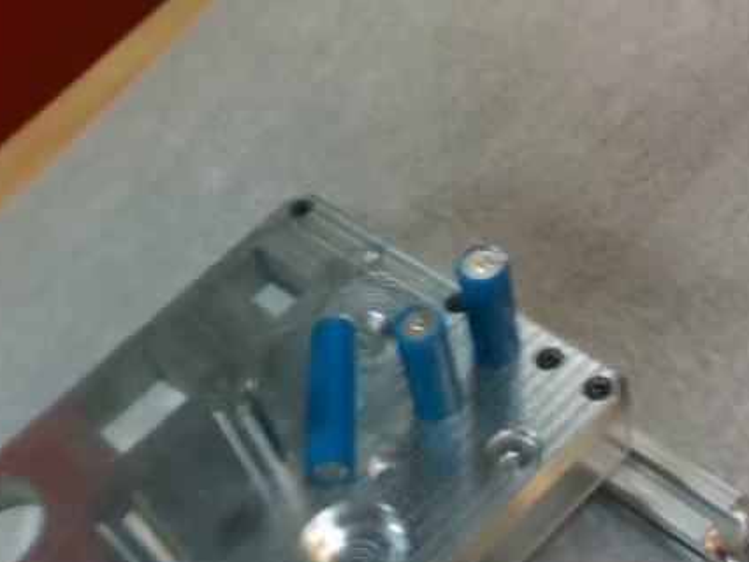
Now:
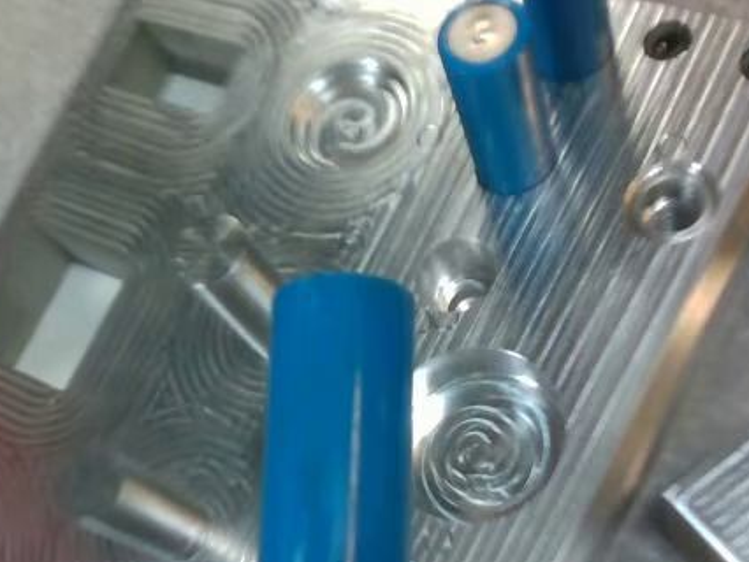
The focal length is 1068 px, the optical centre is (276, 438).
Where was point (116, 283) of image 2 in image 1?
[181, 399]
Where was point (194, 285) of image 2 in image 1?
[215, 413]
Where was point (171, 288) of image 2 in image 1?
[211, 412]
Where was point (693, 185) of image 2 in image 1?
[528, 445]
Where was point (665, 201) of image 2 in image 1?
[514, 452]
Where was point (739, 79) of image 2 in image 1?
[580, 394]
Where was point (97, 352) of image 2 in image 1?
[153, 437]
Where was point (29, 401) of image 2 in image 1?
[100, 454]
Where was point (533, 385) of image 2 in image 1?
[399, 535]
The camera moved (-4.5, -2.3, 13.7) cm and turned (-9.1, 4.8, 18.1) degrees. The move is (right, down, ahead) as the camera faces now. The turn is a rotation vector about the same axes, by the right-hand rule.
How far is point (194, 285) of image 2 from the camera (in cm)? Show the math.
Match in image 1: (215, 413)
Lens distortion: small
With the camera's turn undone = (215, 413) rotated by (9.1, -4.8, -18.1) degrees = (92, 278)
Shift in x = 92 − 194 = -102 px
Pixels from centre = 92 − 276 = -184 px
Depth = (focal length × move right − pixels from centre × move ahead) ÷ shift = (1068 × (-4.5) − (-184) × 13.7) ÷ (-102) = (-4806 − (-2520.8)) ÷ (-102) = -2285.2 ÷ (-102) = 22.4 cm
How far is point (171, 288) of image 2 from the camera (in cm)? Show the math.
Match in image 1: (211, 412)
Lens distortion: small
With the camera's turn undone = (211, 412) rotated by (9.1, -4.8, -18.1) degrees = (88, 278)
Shift in x = 88 − 171 = -83 px
Pixels from centre = 88 − 276 = -188 px
Depth = (focal length × move right − pixels from centre × move ahead) ÷ shift = (1068 × (-4.5) − (-188) × 13.7) ÷ (-83) = (-4806 − (-2575.6)) ÷ (-83) = -2230.4 ÷ (-83) = 26.9 cm
